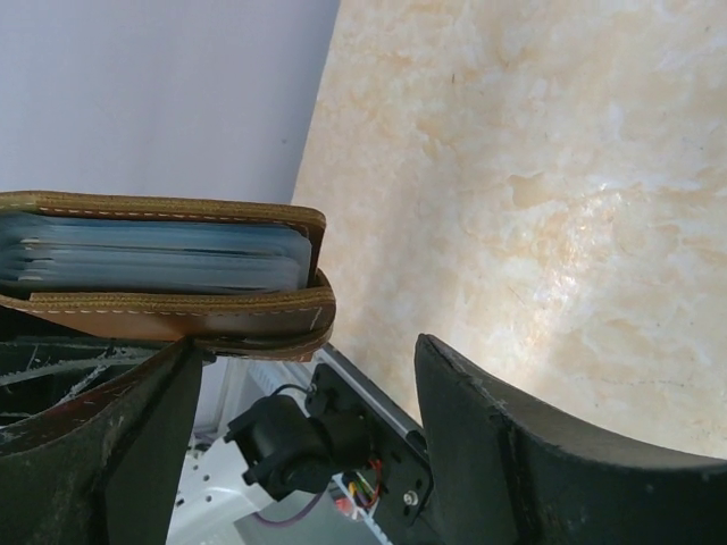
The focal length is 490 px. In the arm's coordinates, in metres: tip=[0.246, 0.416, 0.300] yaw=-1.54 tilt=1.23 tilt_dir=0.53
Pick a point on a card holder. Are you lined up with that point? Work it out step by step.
Card holder: at (258, 323)
Where the gripper would land if lowered straight down: (660, 335)
Error right in the image ≈ 0.026 m, after correcting for the viewing angle (in raw pixels, the point is left of the landing spot)
Error up in the image ≈ 0.006 m
Image right, in the arm's axes = (cos(yaw), sin(yaw)) = (cos(-1.54), sin(-1.54)) = (0.031, -1.000)
Image up, in the arm's axes = (-sin(yaw), cos(yaw)) = (1.000, 0.031)
Move = error right · image right + error up · image up = 0.026 · (0.031, -1.000) + 0.006 · (1.000, 0.031) = (0.007, -0.026) m
Target = tip + move = (0.246, 0.416) + (0.007, -0.026) = (0.253, 0.390) m
Length of the move = √(0.007² + (-0.026)²) = 0.027 m
Lined up (within 0.02 m)? 0.027 ≥ 0.02, so no
